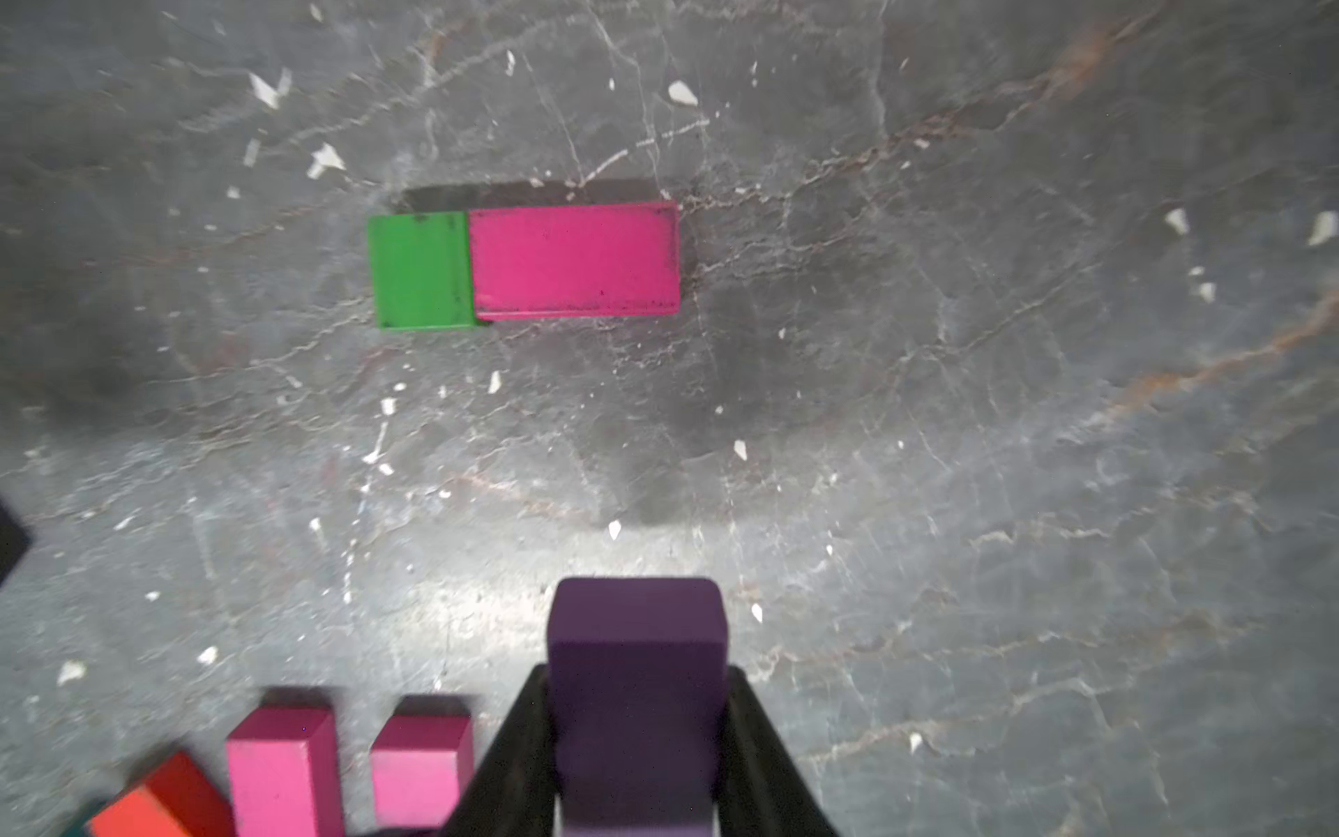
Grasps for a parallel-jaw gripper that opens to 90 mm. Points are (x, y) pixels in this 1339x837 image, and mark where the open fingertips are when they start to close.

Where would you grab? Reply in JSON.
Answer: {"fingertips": [[527, 176], [540, 356]]}

